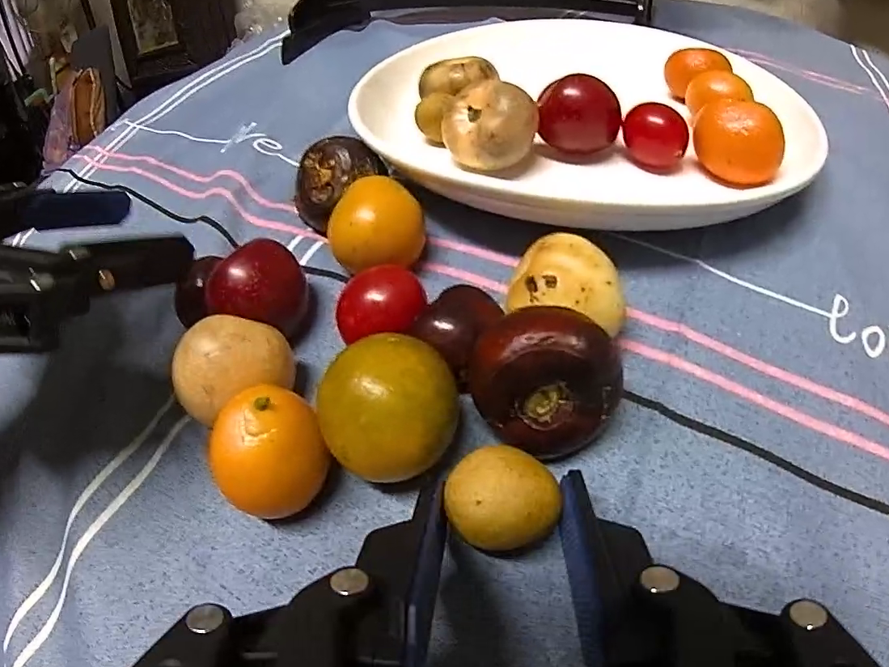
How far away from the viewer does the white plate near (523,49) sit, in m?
0.301 m.
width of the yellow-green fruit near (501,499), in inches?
1.0 in.
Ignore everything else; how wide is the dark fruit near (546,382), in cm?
3.8 cm.
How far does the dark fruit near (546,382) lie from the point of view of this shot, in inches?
4.9 in.
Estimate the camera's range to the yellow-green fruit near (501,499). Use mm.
108 mm.
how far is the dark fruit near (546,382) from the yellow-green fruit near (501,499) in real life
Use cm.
3.2 cm.
